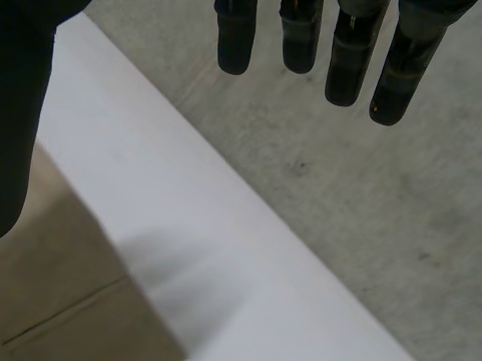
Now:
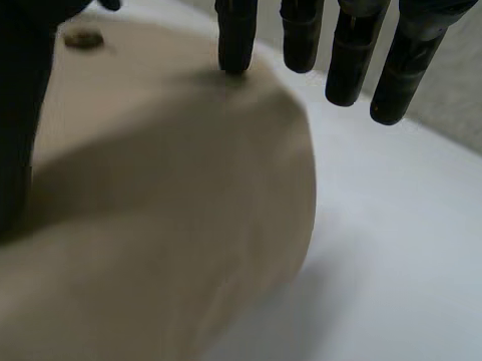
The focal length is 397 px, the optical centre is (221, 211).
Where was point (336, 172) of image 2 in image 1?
[119, 187]
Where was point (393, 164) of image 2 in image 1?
[185, 196]
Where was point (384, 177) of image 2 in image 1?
[169, 206]
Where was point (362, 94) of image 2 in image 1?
[190, 124]
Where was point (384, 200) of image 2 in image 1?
[158, 227]
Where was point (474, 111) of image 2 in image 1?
[278, 170]
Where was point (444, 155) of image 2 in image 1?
[241, 202]
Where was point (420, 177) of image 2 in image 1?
[207, 216]
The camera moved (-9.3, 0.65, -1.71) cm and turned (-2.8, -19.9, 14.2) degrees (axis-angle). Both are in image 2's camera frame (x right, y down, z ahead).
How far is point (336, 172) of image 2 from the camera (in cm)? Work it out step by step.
Match in image 1: (119, 187)
Lens distortion: small
Corrected for the turn = (119, 187) rotated by (2.8, 19.9, -14.2) degrees = (253, 177)
Disparity in x = 253 - 336 = -83 px
Pixels from centre = 253 - 221 = 32 px
Depth = (focal length * move right - pixels from centre * move ahead) / disparity = (397 * (-9.3) - 32 * (-1.71)) / (-83) = (-3692.1 - (-54.72)) / (-83) = -3637.38 / (-83) = 43.8 cm
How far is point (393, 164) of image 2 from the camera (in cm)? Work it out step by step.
Match in image 1: (185, 196)
Lens distortion: small
Corrected for the turn = (185, 196) rotated by (2.8, 19.9, -14.2) degrees = (319, 168)
Disparity in x = 319 - 393 = -74 px
Pixels from centre = 319 - 221 = 98 px
Depth = (focal length * move right - pixels from centre * move ahead) / disparity = (397 * (-9.3) - 98 * (-1.71)) / (-74) = (-3692.1 - (-167.58)) / (-74) = -3524.52 / (-74) = 47.6 cm
